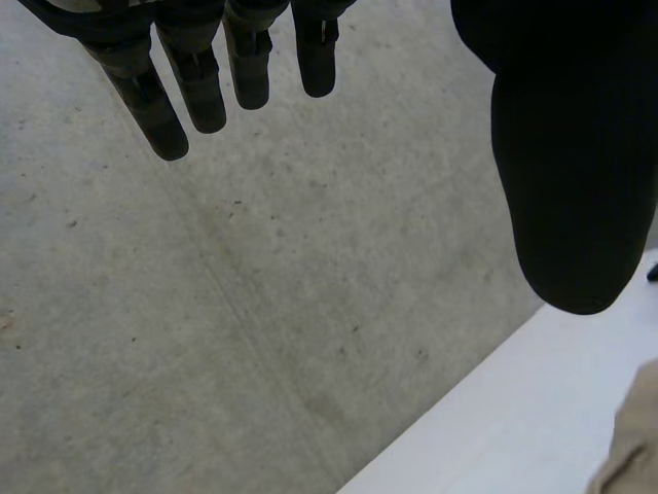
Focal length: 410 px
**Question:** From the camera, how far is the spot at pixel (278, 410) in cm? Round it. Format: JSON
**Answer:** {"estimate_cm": 55}

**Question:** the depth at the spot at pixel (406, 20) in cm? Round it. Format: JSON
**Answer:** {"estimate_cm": 85}

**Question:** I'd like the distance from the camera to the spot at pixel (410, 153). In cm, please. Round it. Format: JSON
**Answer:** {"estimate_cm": 75}

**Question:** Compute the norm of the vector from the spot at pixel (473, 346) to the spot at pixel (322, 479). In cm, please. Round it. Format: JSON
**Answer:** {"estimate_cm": 33}

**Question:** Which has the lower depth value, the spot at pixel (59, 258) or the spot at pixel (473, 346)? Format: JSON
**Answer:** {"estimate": "spot at pixel (59, 258)"}

